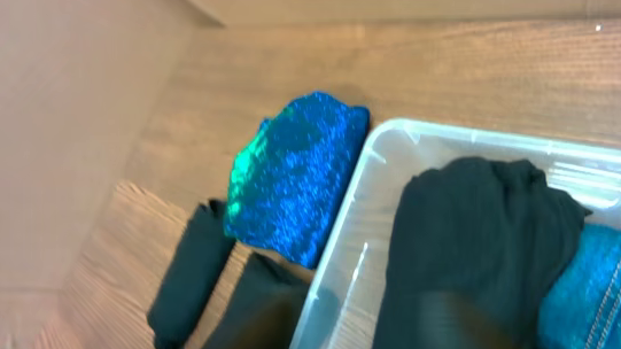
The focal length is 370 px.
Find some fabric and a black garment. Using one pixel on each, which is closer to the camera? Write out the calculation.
Fabric: pixel (294, 165), depth ≈ 45.0 cm
Black garment: pixel (488, 226), depth ≈ 24.9 cm
Depths: 24.9 < 45.0
Closer to the camera: black garment
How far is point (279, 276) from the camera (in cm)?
41.5
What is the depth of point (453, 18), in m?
0.483
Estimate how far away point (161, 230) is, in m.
0.651
